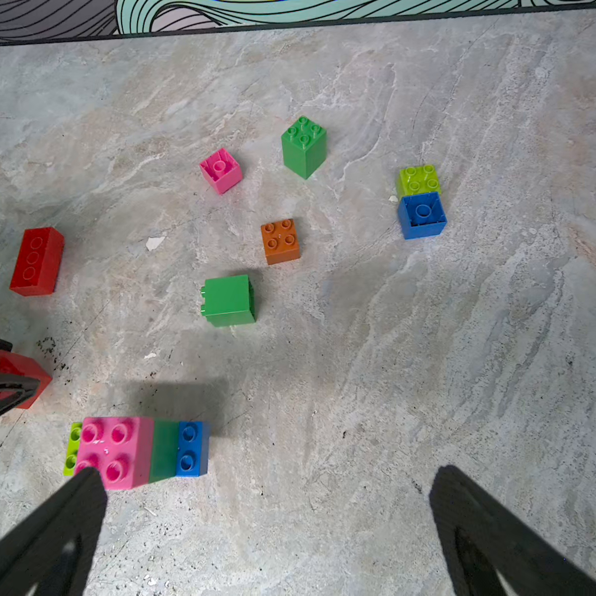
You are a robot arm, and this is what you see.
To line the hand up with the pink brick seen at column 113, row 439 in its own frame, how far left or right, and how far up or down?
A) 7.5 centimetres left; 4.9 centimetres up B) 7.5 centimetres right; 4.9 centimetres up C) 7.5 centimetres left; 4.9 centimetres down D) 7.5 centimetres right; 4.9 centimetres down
C)
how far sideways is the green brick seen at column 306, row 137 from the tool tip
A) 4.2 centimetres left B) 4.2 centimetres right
B)
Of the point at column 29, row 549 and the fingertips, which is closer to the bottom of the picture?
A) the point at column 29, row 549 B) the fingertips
A)
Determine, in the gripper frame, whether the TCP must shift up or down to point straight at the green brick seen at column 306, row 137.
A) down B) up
B)
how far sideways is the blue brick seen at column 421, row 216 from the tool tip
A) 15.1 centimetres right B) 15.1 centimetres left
A)
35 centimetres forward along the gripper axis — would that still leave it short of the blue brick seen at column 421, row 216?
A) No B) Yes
A)
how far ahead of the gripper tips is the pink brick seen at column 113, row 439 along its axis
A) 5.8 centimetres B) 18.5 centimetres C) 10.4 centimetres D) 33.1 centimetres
A)
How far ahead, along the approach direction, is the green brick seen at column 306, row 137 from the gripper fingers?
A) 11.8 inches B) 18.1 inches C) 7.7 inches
A)
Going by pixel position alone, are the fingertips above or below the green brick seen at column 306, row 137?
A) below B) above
A)
